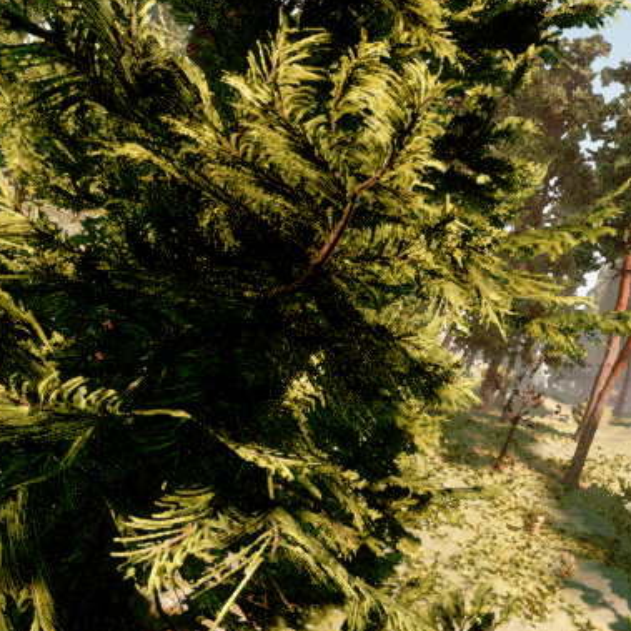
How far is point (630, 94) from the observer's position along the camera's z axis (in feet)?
109

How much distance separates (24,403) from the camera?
52.6 inches

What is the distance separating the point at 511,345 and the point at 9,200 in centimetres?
3986

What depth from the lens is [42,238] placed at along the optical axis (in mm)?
2593

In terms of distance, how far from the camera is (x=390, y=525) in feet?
18.7

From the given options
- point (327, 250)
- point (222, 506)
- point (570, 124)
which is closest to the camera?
point (327, 250)

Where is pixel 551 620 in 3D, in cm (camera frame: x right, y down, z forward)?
(699, 898, 1461)

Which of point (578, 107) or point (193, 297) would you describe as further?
point (578, 107)

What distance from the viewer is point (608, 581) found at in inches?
632

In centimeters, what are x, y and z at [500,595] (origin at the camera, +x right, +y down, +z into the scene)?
(566, 851, 1528)

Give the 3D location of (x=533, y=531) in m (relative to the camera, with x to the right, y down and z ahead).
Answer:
(8.27, 8.18, 18.91)

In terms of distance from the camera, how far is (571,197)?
43317mm

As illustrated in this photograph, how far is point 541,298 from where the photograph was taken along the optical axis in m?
2.95

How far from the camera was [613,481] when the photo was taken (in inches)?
1133

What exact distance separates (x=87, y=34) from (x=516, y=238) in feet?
10.3

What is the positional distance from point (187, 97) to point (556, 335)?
2762 millimetres

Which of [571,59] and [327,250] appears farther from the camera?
[571,59]

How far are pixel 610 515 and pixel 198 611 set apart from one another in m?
21.8

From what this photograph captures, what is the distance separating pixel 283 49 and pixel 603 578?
19634mm

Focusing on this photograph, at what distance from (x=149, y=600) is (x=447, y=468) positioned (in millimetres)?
14787

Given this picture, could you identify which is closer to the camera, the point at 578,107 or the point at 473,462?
the point at 473,462

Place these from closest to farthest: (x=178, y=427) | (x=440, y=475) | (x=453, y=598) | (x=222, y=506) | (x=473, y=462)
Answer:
(x=222, y=506), (x=178, y=427), (x=453, y=598), (x=440, y=475), (x=473, y=462)

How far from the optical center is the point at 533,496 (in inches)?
876
